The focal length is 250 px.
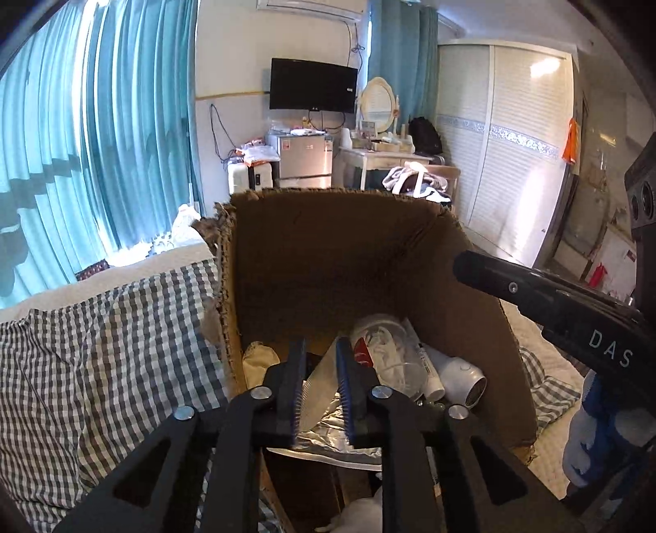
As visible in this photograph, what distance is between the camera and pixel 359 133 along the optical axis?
6.019 ft

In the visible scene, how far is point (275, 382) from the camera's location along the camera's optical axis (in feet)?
0.290

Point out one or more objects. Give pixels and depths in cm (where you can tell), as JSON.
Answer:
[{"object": "clear plastic cup", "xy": [390, 353]}, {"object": "open cardboard box", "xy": [340, 254], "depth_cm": 27.7}, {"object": "white bottle", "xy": [463, 379], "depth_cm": 19.2}, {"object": "checked cloth", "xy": [103, 349]}, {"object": "foil packet", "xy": [328, 431], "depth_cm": 15.8}]

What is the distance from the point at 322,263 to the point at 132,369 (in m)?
0.269

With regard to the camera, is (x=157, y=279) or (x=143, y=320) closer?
(x=143, y=320)

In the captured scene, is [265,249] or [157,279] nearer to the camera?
[265,249]

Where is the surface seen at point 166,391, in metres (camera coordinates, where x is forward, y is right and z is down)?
(0.222, -0.167, 0.121)

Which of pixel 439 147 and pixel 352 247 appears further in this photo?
pixel 439 147

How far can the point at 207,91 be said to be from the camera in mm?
1317

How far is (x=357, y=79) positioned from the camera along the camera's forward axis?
1652mm

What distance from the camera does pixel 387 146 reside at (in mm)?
1848

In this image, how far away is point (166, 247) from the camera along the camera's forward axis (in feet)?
4.854

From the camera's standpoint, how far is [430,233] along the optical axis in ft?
0.855

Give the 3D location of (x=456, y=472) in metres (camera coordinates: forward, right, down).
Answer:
(0.046, 0.038, 0.052)

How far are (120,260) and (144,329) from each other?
1.888 metres

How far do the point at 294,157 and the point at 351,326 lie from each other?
5.080 feet

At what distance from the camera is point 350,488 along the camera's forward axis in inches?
5.83

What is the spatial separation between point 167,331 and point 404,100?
2591mm
